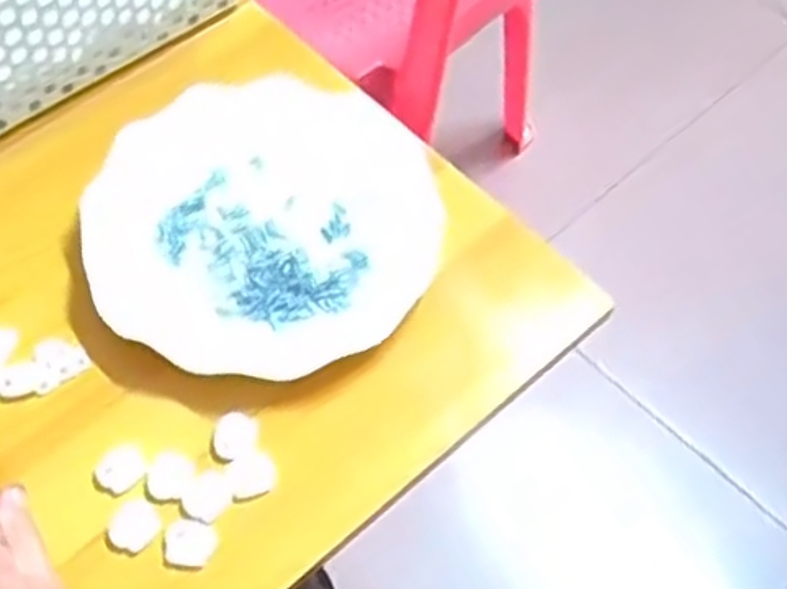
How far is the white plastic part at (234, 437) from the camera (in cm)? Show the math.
Edges: (231, 412), (231, 461)
Real span ~ 2.4 cm
Apparent span = 461 - 412 = 49 px
Focal length ~ 980 px
Depth = focal length * real span / apparent span = 980 * 2.4 / 49 = 48.0 cm
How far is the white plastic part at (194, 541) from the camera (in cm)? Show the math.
Edges: (163, 543), (218, 543)
Real span ~ 2.5 cm
Apparent span = 218 - 163 = 55 px
Depth = focal length * real span / apparent span = 980 * 2.5 / 55 = 44.5 cm
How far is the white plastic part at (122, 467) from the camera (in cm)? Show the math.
Edges: (99, 489), (139, 449)
Real span ~ 2.7 cm
Apparent span = sqrt((139 - 99)**2 + (489 - 449)**2) = 57 px
Depth = focal length * real span / apparent span = 980 * 2.7 / 57 = 46.4 cm
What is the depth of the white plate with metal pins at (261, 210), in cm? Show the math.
Edges: (80, 228), (445, 228)
Real span ~ 19.5 cm
Apparent span = 445 - 80 = 365 px
Depth = focal length * real span / apparent span = 980 * 19.5 / 365 = 52.4 cm
